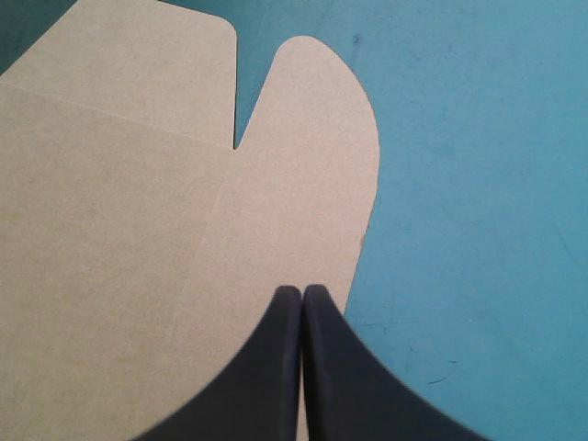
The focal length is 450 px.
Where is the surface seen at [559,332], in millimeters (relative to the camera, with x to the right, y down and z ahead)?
(161, 81, 277)

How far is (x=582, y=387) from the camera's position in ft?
0.882

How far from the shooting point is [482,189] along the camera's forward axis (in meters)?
0.302

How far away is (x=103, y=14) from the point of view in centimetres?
34.2

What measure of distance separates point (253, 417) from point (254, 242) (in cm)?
23.1

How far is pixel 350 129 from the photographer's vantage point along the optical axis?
0.315 m

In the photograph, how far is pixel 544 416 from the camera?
26.5 cm

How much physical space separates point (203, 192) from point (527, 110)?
0.230 meters

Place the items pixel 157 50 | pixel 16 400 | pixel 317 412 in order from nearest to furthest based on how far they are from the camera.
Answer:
1. pixel 317 412
2. pixel 16 400
3. pixel 157 50

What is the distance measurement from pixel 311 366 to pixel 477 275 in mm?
228

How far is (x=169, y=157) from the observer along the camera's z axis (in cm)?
31.0

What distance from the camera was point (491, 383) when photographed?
270 mm

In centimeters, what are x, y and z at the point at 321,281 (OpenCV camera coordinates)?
(1.8, 5.2, 28.7)

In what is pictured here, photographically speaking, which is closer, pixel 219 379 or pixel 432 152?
pixel 219 379

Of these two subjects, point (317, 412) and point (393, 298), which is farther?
point (393, 298)

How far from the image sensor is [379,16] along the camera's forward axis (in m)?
0.339

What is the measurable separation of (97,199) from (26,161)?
5.8 cm

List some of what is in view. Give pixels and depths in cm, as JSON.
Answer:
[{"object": "box", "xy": [139, 231], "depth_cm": 29.7}]
